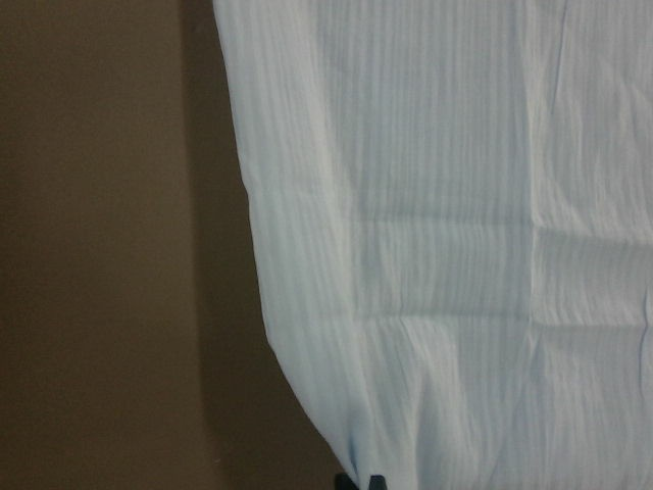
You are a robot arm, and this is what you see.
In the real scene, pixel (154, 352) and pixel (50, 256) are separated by 0.056 m, point to point.
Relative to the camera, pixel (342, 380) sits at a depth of 0.171 m.
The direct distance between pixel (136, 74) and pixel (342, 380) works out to 0.149 m.
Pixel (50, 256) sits 0.187 m from the camera.
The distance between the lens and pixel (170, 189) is 0.195 m.
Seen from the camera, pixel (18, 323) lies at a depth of 0.184 m.
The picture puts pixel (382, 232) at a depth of 0.207 m.
